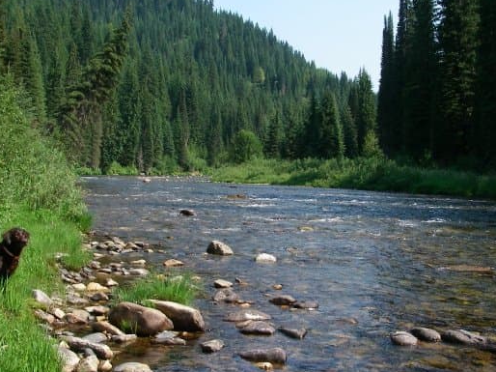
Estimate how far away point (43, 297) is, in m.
8.395
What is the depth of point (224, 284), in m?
11.141
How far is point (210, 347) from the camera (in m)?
7.352
